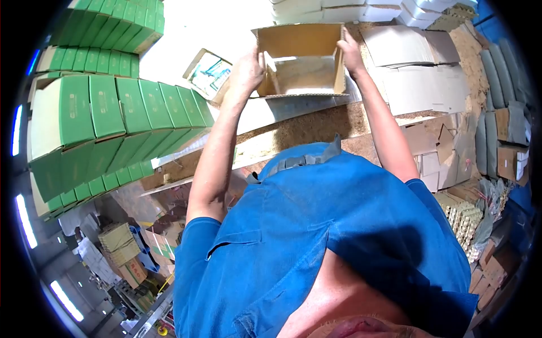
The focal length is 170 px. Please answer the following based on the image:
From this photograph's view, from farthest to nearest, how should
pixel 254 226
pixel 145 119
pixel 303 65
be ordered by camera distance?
pixel 303 65 > pixel 145 119 > pixel 254 226

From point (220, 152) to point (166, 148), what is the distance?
0.364 m

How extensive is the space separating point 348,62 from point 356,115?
1.179 feet

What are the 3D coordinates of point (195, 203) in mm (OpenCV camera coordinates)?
(-160, 72, 305)

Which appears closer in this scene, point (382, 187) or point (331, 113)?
point (382, 187)

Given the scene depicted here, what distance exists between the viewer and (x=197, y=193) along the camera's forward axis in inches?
12.39

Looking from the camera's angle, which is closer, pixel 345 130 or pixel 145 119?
pixel 145 119

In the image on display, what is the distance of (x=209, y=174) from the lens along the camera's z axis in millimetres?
326

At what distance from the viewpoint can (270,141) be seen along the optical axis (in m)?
0.730

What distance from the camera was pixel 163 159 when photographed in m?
0.771

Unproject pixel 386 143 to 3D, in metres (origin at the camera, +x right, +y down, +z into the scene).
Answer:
(0.238, -0.051, 0.325)

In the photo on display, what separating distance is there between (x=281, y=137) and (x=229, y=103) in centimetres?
38.6

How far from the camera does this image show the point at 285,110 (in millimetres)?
634

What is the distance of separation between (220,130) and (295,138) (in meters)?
0.399

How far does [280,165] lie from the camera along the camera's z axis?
0.311 m

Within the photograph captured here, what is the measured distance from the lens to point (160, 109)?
402 millimetres

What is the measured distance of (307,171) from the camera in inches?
10.44

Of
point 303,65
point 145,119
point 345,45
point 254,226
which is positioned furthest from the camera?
point 303,65

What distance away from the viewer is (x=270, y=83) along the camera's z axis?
0.627m

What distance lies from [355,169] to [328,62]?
0.552 meters

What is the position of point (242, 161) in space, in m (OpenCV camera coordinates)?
(-0.167, -0.025, 0.785)

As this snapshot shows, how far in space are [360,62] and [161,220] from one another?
1.763 m
